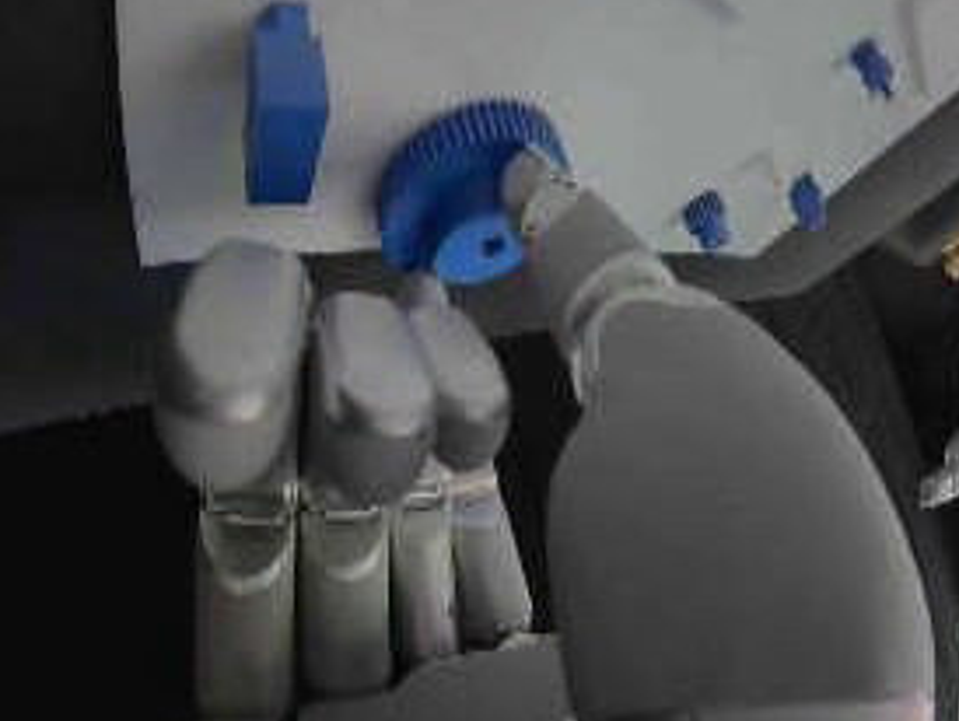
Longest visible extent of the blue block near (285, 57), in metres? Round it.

0.03 metres

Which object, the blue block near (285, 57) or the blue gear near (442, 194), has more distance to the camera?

The blue gear

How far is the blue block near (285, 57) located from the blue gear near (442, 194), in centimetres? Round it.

6 centimetres

